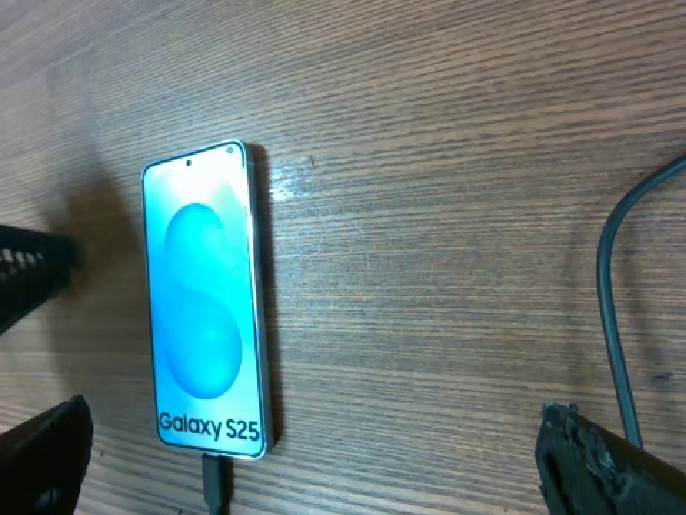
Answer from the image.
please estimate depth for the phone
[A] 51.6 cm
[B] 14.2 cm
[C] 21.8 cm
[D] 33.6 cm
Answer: [C]
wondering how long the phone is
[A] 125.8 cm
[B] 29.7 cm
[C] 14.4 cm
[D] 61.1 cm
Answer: [C]
